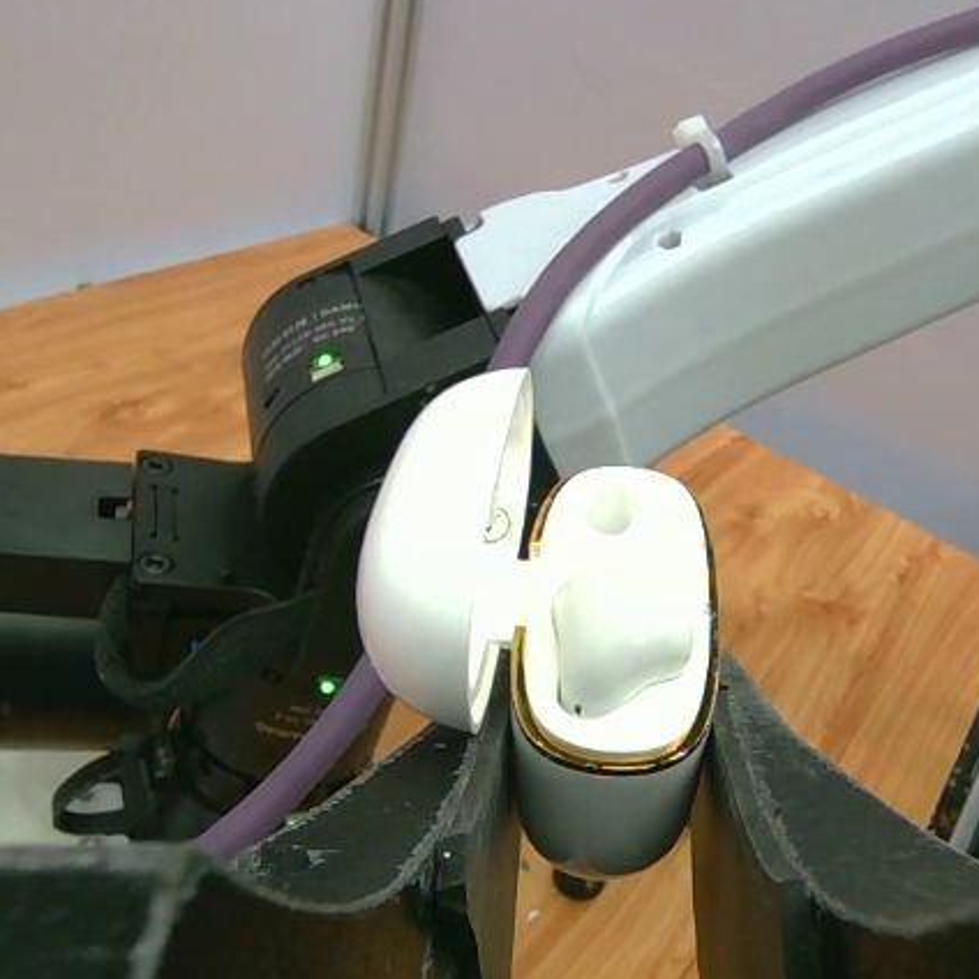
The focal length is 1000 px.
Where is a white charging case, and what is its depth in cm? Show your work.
Location: (594, 599)
Edge pixels: (403, 446), (698, 760)
Size in the image = √((698 − 403)² + (760 − 446)²) = 431 px
Real size ≈ 4.5 cm
Depth = focal length × real size ÷ size in the image = 1000 × 4.5 ÷ 431 = 10.4 cm
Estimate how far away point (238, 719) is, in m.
0.241
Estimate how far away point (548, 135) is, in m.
0.870
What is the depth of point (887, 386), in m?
0.810
